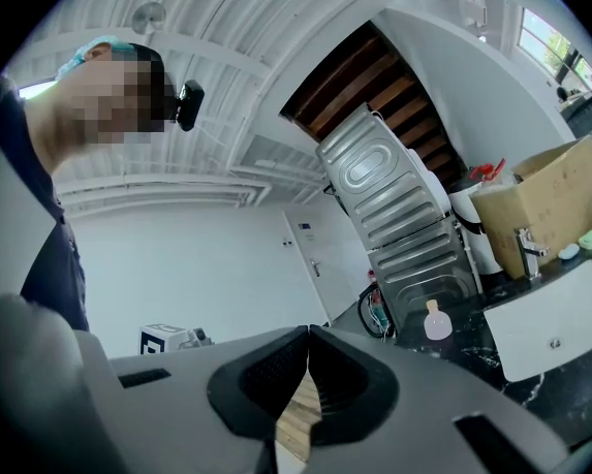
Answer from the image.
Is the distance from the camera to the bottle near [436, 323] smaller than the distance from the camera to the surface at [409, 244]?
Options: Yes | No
Yes
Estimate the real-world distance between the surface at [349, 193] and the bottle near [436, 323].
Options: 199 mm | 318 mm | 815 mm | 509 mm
815 mm
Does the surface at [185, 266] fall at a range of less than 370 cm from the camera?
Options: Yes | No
Yes
